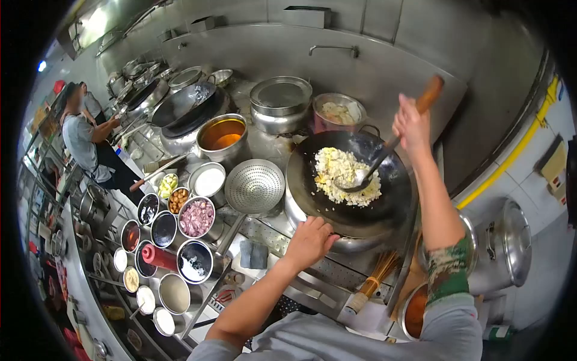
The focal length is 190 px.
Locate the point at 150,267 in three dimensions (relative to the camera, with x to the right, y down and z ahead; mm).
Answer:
(-605, 343, 500)

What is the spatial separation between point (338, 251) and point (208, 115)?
92.1 centimetres

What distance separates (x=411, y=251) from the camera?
0.60 metres

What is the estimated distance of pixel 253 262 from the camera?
521mm

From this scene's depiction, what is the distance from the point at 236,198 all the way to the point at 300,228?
0.39m

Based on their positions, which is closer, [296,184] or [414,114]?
[414,114]

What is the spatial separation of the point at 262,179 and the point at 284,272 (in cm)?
44.7

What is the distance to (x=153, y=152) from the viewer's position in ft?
3.11

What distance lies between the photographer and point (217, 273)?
586 mm

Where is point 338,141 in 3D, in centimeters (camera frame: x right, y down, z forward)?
(15.8, -16.7, 74.1)

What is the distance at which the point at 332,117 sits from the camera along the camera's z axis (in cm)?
98.2

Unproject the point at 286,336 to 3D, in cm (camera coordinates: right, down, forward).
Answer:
(-2.8, 32.4, 28.9)

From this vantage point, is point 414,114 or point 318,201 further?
point 318,201

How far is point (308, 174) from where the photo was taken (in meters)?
0.68

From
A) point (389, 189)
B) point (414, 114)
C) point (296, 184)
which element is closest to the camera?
point (414, 114)

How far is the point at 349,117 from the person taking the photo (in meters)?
0.97

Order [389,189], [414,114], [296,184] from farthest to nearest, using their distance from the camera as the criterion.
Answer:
[389,189] > [296,184] > [414,114]

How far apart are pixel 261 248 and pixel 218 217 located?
0.767 feet

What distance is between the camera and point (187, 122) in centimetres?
82.7

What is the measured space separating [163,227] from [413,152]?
850 millimetres

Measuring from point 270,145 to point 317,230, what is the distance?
25.30 inches

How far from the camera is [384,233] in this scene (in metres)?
0.69
